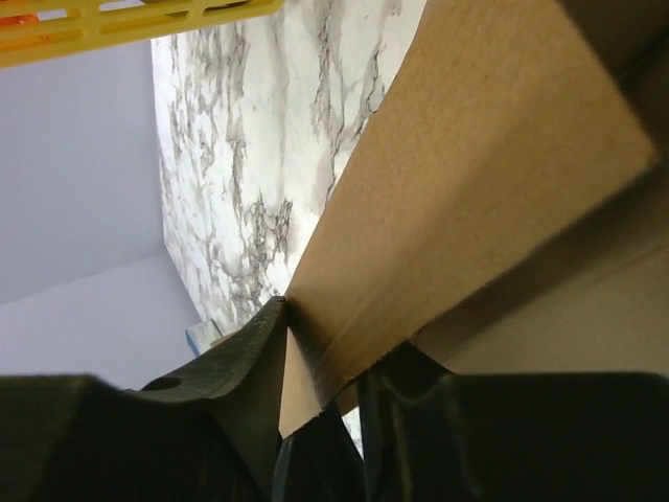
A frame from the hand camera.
the plain brown cardboard sheet @ (412, 199) less than 5 centimetres from the end effector fingertips
Answer in JSON.

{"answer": false}

